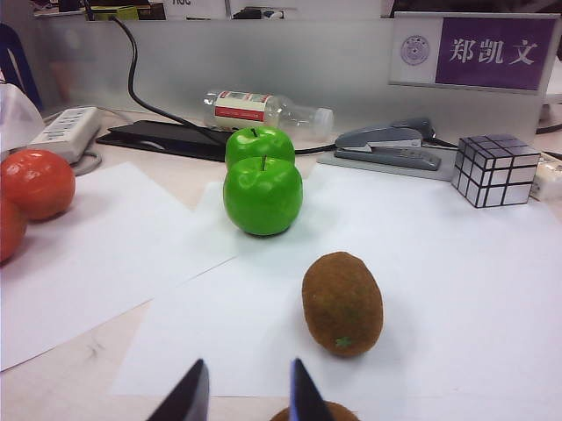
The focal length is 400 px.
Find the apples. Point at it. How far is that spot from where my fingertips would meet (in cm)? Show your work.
Where the fingertips would meet: at (248, 364), depth ≈ 9.6 cm
Apples: at (262, 196), depth ≈ 36.2 cm
Ahead = object depth - fingertip depth = 36.2 - 9.6 = 26.6 cm
Right of the fingertips ≈ -1.3 cm
Down from the fingertips ≈ -4.9 cm
Total distance = √(ahead² + right² + down²) = √(26.6² + (-1.3)² + (-4.9)²) = 27.1 cm
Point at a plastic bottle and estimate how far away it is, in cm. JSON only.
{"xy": [264, 109], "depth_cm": 59.5}
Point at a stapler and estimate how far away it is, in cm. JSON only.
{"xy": [386, 145], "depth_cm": 51.5}
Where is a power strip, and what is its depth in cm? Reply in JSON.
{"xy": [66, 132], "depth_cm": 58.2}
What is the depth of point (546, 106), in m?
0.64
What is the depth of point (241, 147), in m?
0.44
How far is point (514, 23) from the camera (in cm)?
46.2
